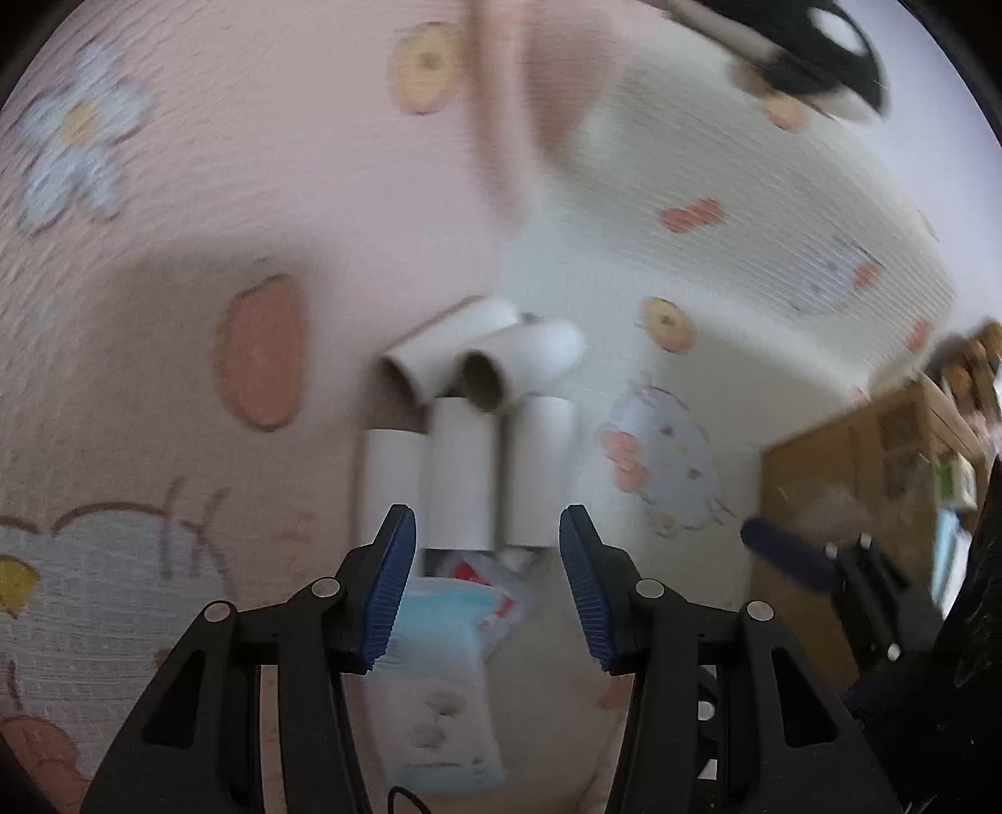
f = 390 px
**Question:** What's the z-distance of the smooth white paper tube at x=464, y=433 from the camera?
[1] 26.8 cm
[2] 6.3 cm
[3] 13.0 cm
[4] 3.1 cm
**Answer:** 1

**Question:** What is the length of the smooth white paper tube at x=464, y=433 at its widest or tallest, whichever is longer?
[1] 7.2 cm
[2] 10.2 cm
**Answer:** 2

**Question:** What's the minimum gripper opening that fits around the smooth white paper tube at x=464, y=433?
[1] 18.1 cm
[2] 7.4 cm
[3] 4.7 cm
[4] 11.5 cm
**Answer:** 3

